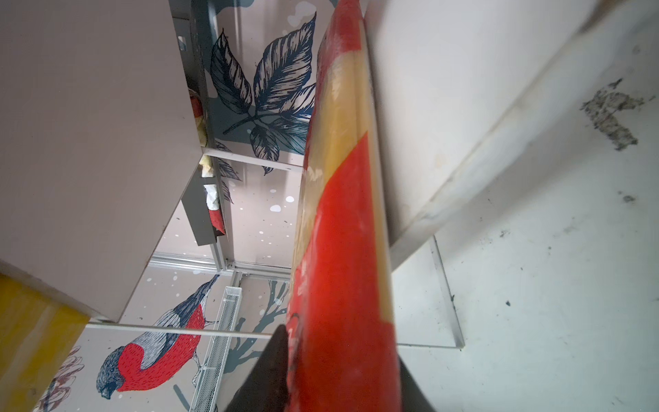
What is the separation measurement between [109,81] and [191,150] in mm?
137

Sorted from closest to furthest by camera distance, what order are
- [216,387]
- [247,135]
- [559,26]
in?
[559,26]
[247,135]
[216,387]

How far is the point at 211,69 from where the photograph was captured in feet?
1.316

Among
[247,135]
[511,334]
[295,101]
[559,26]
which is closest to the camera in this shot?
[559,26]

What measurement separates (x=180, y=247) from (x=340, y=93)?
0.912 m

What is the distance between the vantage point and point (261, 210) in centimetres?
68.0

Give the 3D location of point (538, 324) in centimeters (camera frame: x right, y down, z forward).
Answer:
(16.2, 8.8, 17.8)

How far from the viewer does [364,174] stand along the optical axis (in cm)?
7.6

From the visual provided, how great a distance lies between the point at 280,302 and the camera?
0.877m

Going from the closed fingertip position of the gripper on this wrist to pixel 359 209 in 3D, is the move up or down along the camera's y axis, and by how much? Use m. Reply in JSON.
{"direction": "up", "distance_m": 0.048}

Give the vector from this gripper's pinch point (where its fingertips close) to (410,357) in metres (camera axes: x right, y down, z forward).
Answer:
(0.117, 0.155, 0.233)

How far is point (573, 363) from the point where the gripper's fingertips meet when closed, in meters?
0.183

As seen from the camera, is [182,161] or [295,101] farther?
[295,101]

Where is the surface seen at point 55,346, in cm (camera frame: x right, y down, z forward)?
(-17.6, 8.7, 14.9)

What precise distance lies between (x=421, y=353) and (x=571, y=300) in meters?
0.196

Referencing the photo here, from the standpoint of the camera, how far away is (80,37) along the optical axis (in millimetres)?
125

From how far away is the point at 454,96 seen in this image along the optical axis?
0.202 ft

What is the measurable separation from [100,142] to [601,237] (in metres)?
0.328

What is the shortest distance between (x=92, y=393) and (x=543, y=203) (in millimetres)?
1053

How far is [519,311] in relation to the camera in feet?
0.634

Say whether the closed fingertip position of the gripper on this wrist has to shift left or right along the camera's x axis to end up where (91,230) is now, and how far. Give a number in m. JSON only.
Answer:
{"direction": "left", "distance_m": 0.153}

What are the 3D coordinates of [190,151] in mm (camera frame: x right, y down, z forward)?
(-165, -57, 276)

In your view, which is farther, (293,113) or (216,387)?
(216,387)

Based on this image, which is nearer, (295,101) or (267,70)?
(267,70)

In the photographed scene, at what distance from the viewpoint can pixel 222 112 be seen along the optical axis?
459mm

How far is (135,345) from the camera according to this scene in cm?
71.0

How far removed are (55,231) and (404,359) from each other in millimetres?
393
